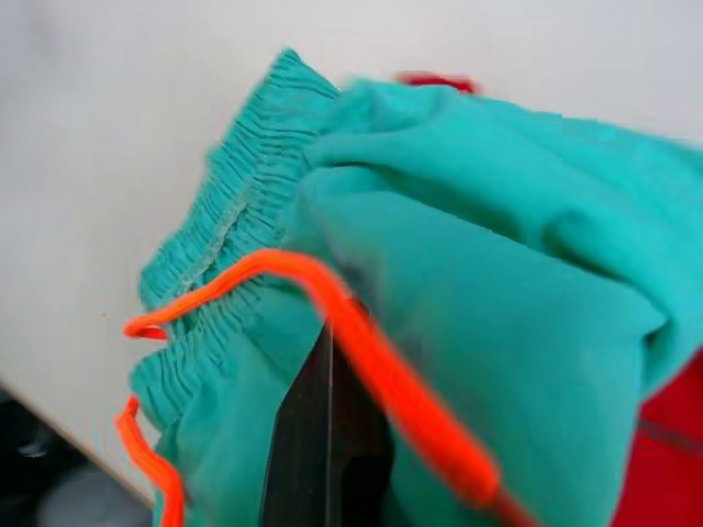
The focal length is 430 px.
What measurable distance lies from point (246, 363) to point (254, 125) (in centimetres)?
8.4

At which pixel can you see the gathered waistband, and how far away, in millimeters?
(220, 243), 142 millimeters

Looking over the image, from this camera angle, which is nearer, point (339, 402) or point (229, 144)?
point (339, 402)

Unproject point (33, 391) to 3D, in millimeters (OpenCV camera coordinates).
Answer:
(-210, 88, 282)

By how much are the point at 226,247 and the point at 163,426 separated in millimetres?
56

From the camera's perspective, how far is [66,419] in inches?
10.65

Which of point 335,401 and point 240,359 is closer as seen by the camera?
point 335,401

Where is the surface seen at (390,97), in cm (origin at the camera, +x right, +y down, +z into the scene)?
(1.0, -4.4, 11.6)

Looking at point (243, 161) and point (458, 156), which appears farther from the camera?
point (243, 161)

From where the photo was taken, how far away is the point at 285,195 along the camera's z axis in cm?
13.5

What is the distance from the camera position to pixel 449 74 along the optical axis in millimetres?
233

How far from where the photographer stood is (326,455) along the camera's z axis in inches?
2.30

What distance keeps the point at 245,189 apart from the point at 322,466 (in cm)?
10.6

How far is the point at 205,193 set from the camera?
0.15 metres

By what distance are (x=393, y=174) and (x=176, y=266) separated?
0.300ft

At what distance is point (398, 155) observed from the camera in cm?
10.0

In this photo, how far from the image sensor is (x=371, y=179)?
0.11m

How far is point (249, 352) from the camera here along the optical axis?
111mm
